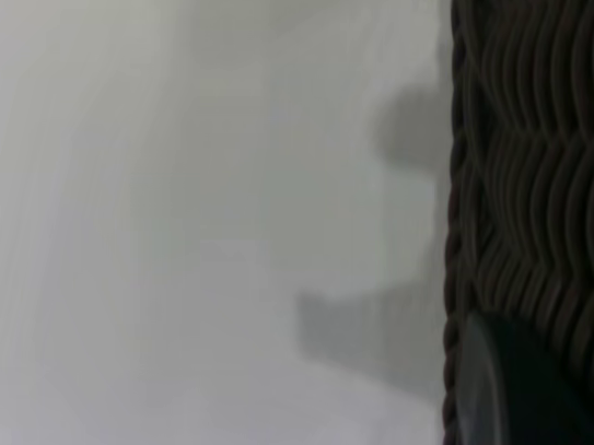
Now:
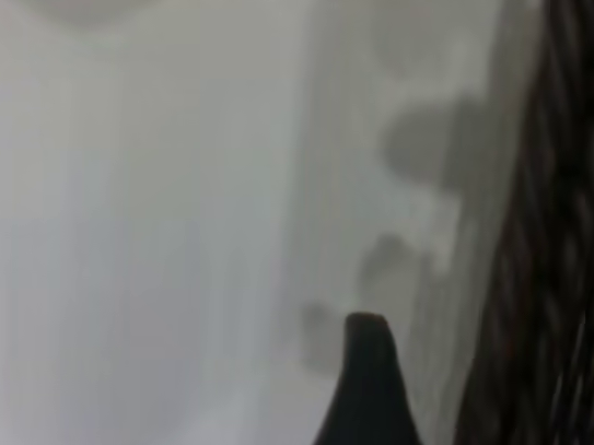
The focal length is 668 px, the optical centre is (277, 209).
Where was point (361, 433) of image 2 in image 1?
on the gripper
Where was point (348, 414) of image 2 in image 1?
on the gripper
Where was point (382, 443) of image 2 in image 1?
on the gripper
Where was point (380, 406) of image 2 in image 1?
on the gripper
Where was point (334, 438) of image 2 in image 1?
on the gripper
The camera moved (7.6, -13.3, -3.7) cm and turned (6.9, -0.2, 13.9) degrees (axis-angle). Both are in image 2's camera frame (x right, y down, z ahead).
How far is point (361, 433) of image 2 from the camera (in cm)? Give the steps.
Same point in image 1: it moves with the camera, so can't triangulate
Depth: about 8.7 cm
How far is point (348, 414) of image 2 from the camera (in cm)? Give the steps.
Same point in image 1: it moves with the camera, so can't triangulate
Depth: about 9.2 cm
